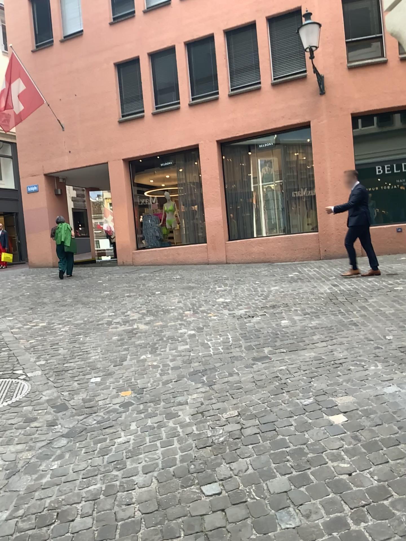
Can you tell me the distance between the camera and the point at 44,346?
4988 mm

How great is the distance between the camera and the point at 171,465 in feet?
7.88

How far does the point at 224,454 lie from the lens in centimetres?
241

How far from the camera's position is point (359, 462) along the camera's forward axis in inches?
85.4

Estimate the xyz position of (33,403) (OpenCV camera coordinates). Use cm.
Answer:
(-131, 109, 351)

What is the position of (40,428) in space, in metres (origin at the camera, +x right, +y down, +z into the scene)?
(-1.11, 1.12, 3.08)

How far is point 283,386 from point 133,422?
1.07 m

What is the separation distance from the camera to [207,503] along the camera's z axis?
2.06 m

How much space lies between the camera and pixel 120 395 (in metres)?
3.50

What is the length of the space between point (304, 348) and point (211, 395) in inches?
46.8

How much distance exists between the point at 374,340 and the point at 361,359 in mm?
572

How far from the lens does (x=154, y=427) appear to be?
9.41 feet

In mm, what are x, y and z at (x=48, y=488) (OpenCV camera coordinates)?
(-811, 1182, 2381)

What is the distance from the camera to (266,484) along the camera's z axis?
2.12 m

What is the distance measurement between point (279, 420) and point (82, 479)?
3.78ft

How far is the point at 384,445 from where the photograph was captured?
2.26 metres
